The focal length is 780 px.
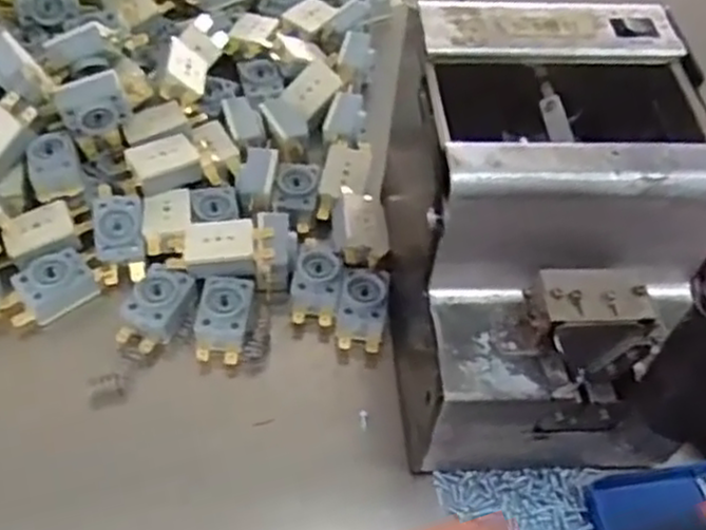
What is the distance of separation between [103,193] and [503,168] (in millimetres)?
246

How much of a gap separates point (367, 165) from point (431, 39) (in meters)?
0.140

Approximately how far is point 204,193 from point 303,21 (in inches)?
6.95

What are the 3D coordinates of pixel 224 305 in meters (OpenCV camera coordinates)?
(-0.068, 0.022, 0.408)

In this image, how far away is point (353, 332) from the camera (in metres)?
0.411

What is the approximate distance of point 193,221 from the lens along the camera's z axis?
1.458 ft

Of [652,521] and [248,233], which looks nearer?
[652,521]

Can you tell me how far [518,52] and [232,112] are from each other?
0.205 meters

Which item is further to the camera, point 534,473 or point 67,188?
point 67,188

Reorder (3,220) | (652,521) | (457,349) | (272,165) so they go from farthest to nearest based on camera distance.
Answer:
1. (272,165)
2. (3,220)
3. (652,521)
4. (457,349)

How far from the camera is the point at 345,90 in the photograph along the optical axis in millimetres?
519

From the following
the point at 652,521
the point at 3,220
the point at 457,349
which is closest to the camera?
the point at 457,349

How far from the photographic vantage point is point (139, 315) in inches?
15.87

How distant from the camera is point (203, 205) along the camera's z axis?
0.450m

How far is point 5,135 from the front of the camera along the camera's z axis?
1.412 ft

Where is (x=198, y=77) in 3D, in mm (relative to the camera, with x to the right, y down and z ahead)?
(-98, -118, 492)

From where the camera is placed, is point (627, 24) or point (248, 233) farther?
point (248, 233)

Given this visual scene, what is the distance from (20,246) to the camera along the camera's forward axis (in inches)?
16.58

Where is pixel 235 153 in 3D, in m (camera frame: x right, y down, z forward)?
(-0.072, -0.068, 0.475)

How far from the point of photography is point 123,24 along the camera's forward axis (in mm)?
499

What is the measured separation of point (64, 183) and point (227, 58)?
164 millimetres

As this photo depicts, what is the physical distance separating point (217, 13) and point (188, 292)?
23.1 centimetres

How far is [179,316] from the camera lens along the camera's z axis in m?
0.415
